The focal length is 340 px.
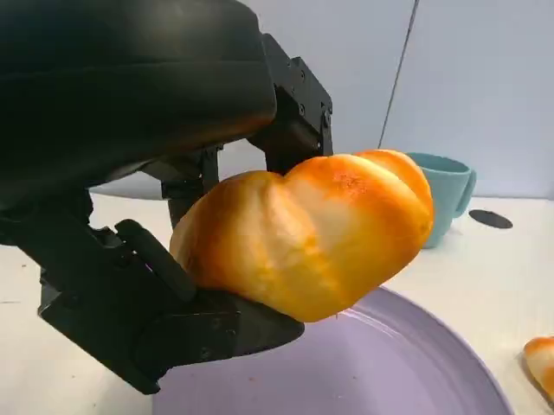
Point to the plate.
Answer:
(389,364)

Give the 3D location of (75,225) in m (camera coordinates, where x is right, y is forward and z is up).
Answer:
(-0.045, 0.074, -0.004)

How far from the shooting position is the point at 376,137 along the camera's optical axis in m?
0.522

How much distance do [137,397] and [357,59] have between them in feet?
1.453

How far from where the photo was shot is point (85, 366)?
0.226 m

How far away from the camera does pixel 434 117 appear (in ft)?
1.693

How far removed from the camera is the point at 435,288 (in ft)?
1.173

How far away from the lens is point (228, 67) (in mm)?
73

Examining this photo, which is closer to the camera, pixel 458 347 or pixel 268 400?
pixel 268 400

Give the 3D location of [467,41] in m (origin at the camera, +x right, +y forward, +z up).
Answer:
(0.252, 0.459, 0.229)

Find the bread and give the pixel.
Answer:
[307,229]

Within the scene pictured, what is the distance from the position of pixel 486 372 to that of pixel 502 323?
4.25 inches

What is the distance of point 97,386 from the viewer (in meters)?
0.214

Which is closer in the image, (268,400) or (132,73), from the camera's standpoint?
(132,73)

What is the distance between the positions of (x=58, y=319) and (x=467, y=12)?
0.544 m

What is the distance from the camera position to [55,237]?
0.072 metres

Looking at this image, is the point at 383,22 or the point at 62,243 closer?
the point at 62,243

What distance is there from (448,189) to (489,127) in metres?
0.223

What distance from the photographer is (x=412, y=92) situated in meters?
0.489
